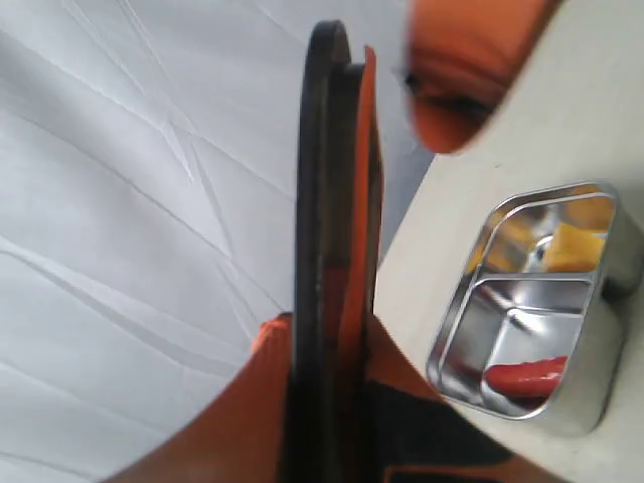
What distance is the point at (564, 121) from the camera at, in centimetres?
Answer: 65.2
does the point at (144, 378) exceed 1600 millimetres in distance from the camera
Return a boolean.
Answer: False
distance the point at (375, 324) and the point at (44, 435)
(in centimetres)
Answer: 69.7
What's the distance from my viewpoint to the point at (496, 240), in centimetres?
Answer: 52.8
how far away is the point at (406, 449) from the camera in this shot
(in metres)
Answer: 0.065
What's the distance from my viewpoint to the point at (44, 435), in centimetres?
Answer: 64.3
